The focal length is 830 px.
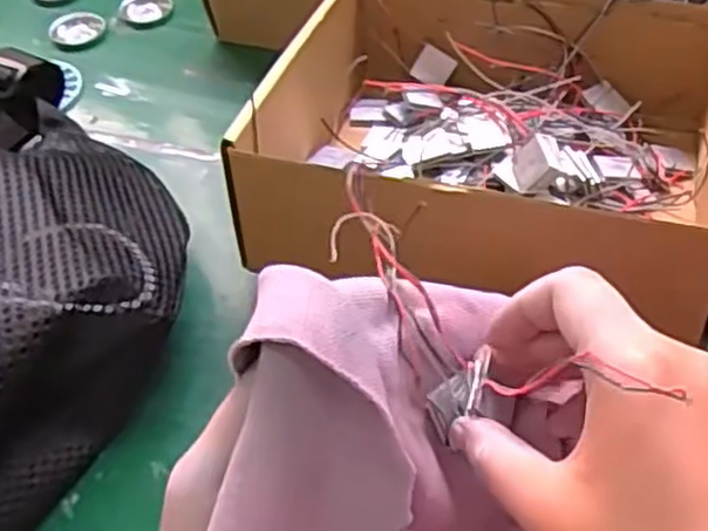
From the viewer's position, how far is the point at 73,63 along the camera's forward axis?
0.532 metres

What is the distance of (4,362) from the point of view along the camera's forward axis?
1.012 ft

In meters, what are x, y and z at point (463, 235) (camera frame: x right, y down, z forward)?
(0.043, -0.012, 0.314)

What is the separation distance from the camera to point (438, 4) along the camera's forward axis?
1.453 feet

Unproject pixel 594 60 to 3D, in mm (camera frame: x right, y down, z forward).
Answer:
(131, -111, 432)

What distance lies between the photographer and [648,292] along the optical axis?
0.322 meters

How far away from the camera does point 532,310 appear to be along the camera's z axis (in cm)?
25.1

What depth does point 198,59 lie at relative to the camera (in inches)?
20.86

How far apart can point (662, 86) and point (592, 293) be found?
0.806 feet

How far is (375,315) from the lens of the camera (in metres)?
0.254

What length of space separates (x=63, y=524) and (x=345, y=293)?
0.161 metres

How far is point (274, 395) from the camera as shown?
0.224 m

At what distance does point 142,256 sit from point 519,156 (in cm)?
16.9

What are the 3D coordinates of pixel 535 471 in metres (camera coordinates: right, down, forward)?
(0.051, 0.057, 0.229)

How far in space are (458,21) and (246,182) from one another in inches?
6.37

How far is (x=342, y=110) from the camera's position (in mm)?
459
